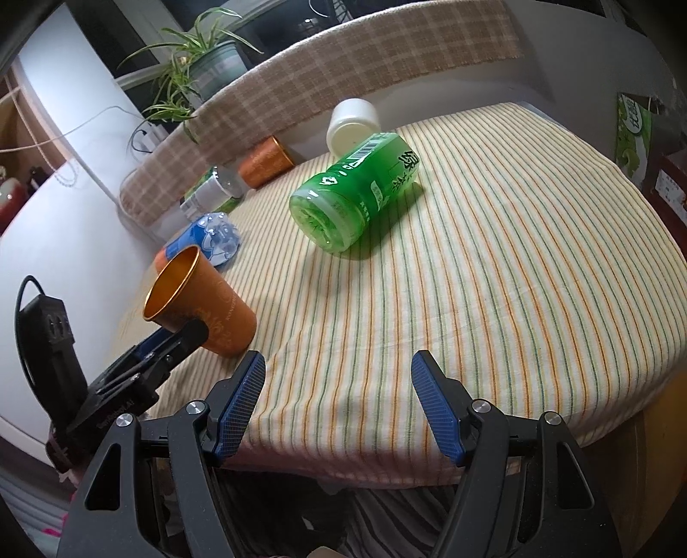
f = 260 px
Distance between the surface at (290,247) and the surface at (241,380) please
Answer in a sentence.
It's about 19.6 cm.
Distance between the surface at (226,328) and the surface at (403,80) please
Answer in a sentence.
It's about 42.3 cm.
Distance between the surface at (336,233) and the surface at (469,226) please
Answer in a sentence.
It's about 10.4 cm.
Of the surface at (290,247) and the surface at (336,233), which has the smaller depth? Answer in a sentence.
The surface at (336,233) is closer to the camera.
